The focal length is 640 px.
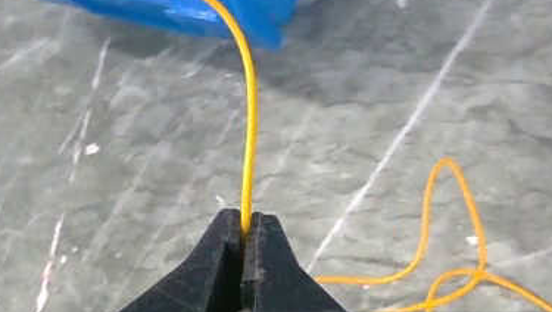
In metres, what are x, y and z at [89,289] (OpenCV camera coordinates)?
(-0.096, 0.069, 0.329)

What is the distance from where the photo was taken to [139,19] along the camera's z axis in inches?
12.16

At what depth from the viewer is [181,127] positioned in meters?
0.322

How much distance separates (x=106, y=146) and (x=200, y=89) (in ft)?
0.205

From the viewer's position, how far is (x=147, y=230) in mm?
320

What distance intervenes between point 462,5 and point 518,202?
8.7 centimetres

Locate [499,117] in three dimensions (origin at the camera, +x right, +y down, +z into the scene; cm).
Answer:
(9.0, -1.6, 25.8)

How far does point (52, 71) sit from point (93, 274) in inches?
4.78

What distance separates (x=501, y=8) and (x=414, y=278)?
118 millimetres

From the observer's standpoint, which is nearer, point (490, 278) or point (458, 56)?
point (490, 278)

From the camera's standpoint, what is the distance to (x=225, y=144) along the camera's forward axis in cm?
30.9

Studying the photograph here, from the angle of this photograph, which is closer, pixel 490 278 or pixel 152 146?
pixel 490 278

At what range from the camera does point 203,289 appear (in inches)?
3.82

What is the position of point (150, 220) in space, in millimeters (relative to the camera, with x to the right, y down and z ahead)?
(-63, 32, 320)

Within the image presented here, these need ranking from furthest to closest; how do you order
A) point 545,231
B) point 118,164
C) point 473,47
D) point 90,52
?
point 90,52
point 118,164
point 473,47
point 545,231

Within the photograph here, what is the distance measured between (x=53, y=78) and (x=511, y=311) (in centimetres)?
27.0

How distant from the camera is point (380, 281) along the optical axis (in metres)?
0.266

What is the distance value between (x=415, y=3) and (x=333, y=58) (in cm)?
4.3

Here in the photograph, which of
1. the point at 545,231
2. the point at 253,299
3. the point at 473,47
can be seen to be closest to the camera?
the point at 253,299

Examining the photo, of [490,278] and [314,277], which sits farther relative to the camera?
[314,277]

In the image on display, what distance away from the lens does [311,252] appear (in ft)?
0.923

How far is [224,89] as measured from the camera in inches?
12.41

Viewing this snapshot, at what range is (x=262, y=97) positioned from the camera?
1.002ft
